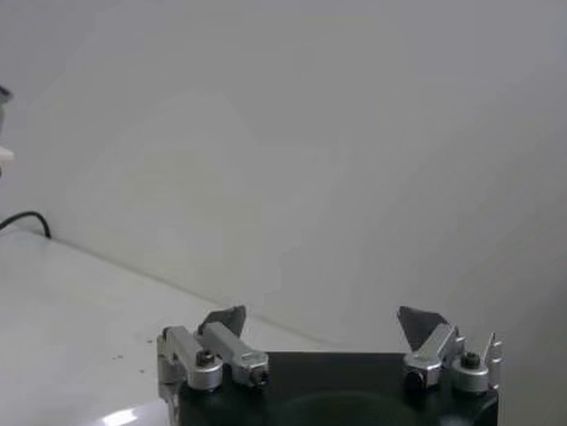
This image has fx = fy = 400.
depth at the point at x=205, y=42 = 562 millimeters
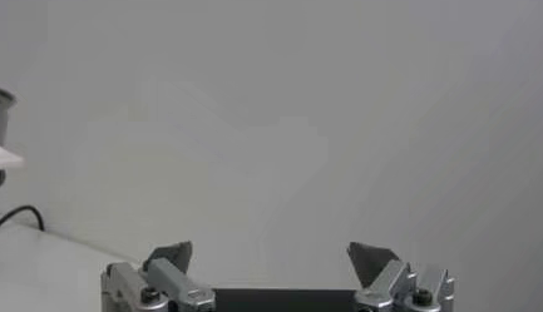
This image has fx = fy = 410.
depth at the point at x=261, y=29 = 552 millimeters
